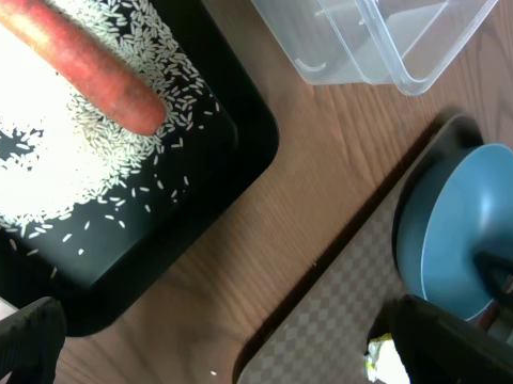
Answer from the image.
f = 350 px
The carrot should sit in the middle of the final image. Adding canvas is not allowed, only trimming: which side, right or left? right
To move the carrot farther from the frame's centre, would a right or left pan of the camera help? right
